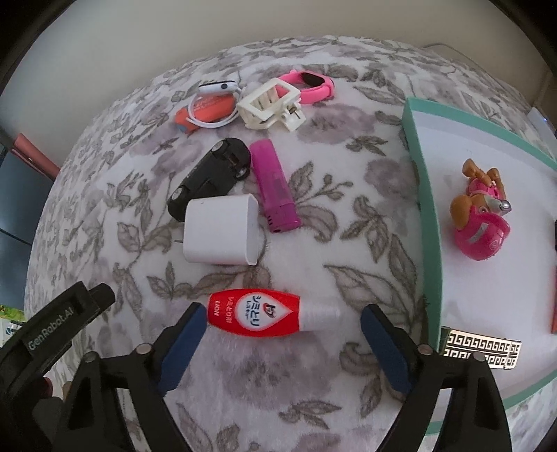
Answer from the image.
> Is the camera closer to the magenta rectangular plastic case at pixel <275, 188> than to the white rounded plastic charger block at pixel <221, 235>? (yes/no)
no
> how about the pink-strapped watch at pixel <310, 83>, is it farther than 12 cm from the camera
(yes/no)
yes
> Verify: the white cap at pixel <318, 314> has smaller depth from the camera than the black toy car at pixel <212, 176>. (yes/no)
yes
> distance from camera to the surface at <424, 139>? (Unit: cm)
14
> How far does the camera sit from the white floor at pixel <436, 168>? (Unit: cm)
13
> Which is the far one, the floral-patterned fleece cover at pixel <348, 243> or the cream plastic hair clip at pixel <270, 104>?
cream plastic hair clip
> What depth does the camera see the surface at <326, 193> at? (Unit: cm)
14
